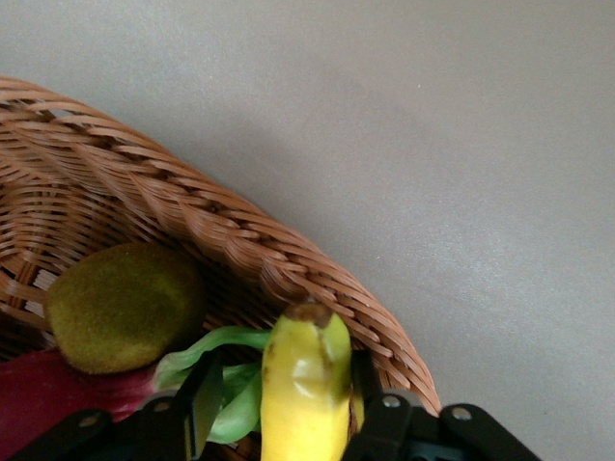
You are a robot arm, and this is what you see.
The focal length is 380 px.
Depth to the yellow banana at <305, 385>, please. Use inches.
5.3 inches
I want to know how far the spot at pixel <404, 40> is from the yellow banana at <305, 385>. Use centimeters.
18.5 centimeters
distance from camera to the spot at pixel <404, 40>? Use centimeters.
20.6 centimeters
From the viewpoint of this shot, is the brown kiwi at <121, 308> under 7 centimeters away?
no
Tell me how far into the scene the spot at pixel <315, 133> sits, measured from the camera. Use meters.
0.211 meters
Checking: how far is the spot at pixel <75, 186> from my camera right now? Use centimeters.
20.0 centimeters
